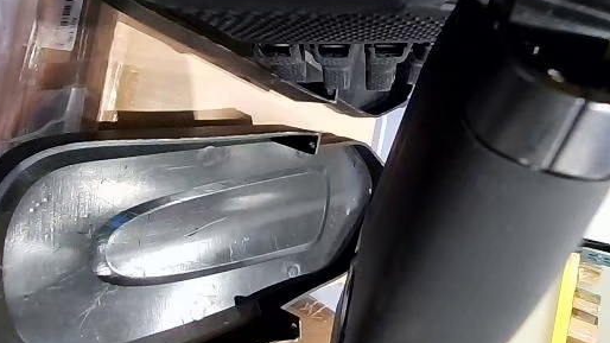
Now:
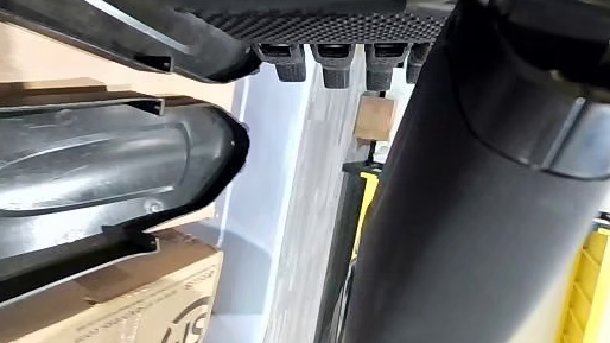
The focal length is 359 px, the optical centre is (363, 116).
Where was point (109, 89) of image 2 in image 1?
[256, 122]
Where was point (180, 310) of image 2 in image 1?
out of view
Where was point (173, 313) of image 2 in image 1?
out of view
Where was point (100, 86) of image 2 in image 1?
[246, 118]
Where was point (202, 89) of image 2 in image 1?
[344, 124]
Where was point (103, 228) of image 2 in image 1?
[236, 300]
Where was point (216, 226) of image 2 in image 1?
hidden
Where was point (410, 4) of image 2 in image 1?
on the gripper
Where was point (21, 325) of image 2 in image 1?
out of view
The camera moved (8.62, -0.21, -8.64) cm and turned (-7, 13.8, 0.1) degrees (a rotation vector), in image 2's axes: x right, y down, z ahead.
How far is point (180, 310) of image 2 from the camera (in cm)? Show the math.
Match in image 1: out of view, so can't triangulate
Estimated depth ≈ 38.7 cm
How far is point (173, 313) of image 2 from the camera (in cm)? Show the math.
Match in image 1: out of view, so can't triangulate
Estimated depth ≈ 37.7 cm
